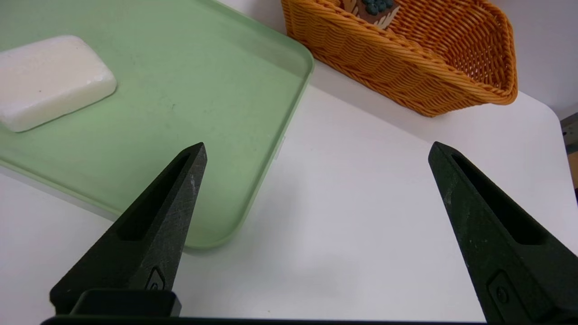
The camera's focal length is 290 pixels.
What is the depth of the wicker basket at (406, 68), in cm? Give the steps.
True size ~ 23.1 cm
Edge pixels: (316, 58), (516, 58)
Apparent size = 516 - 316 = 200 px
Distance from the camera = focal length * true size / apparent size = 290 * 23.1 / 200 = 33.5 cm
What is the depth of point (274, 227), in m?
0.26
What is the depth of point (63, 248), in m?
0.21
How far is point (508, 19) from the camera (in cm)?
38.2
